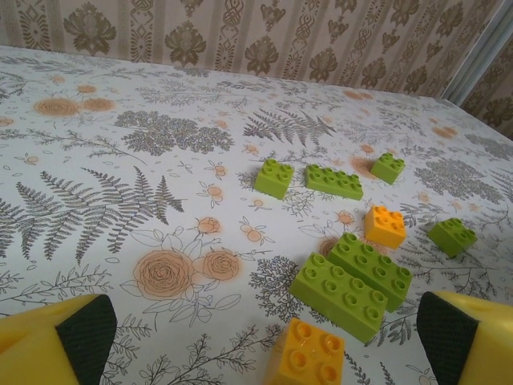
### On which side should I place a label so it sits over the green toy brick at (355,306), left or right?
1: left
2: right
2

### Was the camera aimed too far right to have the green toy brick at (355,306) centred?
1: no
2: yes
1

